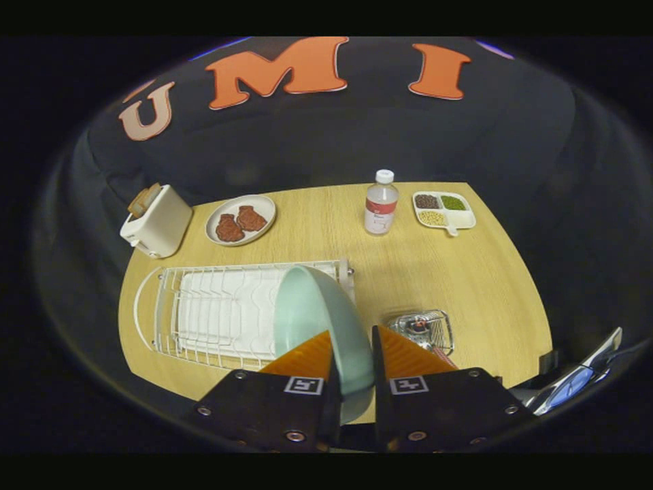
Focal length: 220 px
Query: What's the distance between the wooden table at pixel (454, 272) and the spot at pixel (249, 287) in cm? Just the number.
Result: 44.6
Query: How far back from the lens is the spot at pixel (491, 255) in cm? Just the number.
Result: 43.3
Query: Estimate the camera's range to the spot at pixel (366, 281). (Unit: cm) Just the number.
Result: 44.1
